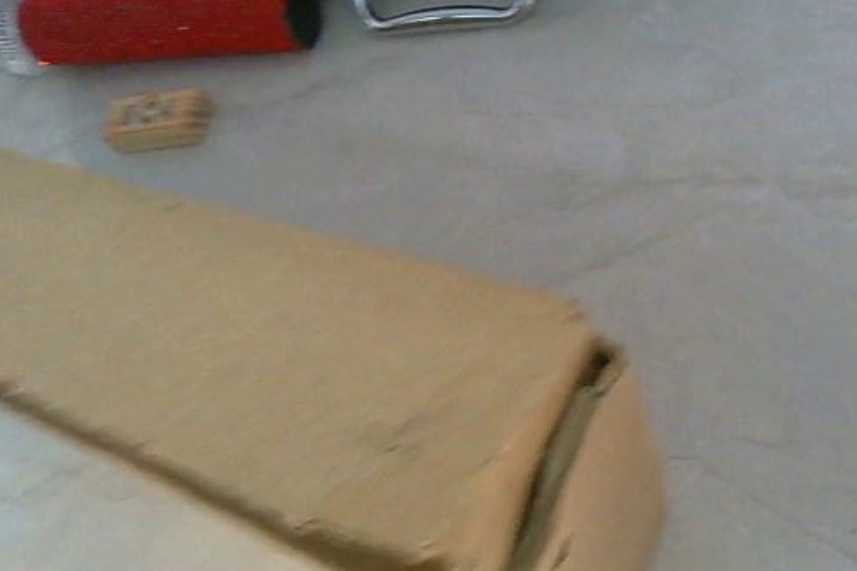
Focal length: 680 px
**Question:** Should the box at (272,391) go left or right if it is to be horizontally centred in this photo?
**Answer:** right

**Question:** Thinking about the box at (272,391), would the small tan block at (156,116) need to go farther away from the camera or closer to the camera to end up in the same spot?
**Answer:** closer

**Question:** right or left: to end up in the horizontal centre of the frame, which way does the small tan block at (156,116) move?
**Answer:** right

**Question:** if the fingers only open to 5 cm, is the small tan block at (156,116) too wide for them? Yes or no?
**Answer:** no

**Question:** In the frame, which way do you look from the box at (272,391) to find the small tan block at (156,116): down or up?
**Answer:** up

